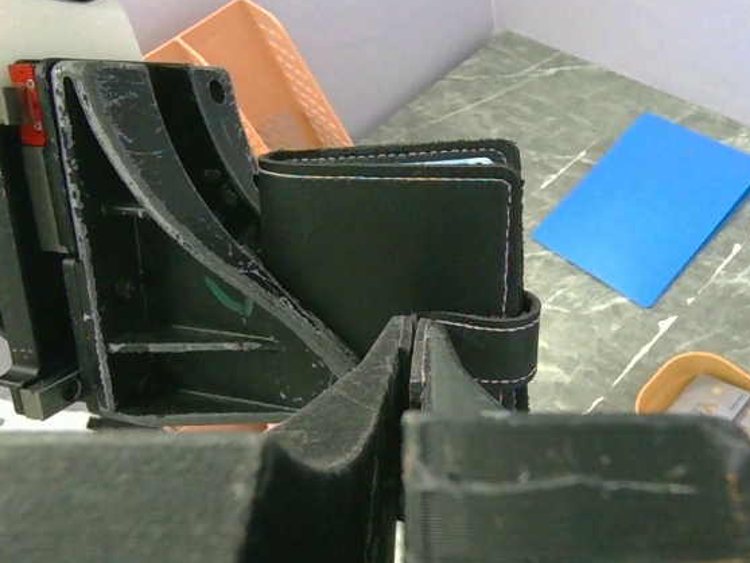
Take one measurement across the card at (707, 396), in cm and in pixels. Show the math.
True size ≈ 5.7 cm
Edges: (681, 393), (749, 401)
Size in pixels = √((749 − 681)² + (401 − 393)²) = 68 px
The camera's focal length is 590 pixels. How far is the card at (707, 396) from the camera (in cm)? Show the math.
Distance from the camera = focal length × true size ÷ size in pixels = 590 × 5.7 ÷ 68 = 49.5 cm
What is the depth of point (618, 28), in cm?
76.7
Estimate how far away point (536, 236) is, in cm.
67.7
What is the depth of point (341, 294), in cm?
16.0
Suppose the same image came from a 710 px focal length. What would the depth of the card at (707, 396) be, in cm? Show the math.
Distance from the camera = focal length × true size ÷ size in pixels = 710 × 5.7 ÷ 68 = 59.5 cm
